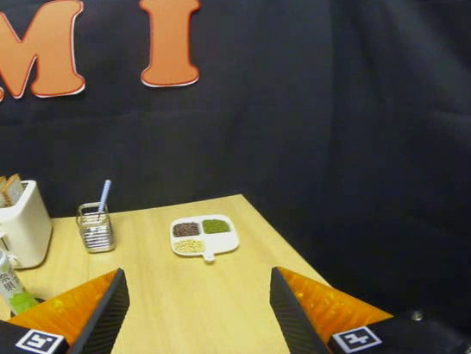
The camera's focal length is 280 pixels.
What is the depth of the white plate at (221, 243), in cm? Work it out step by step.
Real span ≈ 14.8 cm
Opposite edges: (171, 242), (236, 235)
Apparent span = √((236 - 171)² + (242 - 235)²) = 65 px
Distance from the camera = focal length × real span / apparent span = 280 × 14.8 / 65 = 63.8 cm
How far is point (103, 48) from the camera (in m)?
0.665
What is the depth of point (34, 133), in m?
0.689
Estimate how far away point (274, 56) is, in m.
0.774
